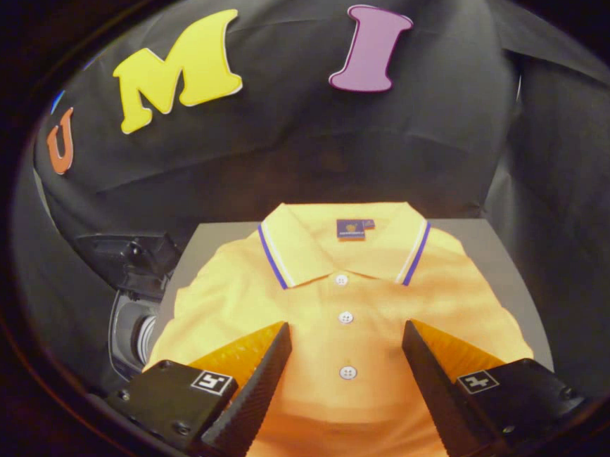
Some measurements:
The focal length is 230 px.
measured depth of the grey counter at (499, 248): 18.2 cm
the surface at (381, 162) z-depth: 55.6 cm
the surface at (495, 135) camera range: 32.3 cm
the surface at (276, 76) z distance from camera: 38.2 cm
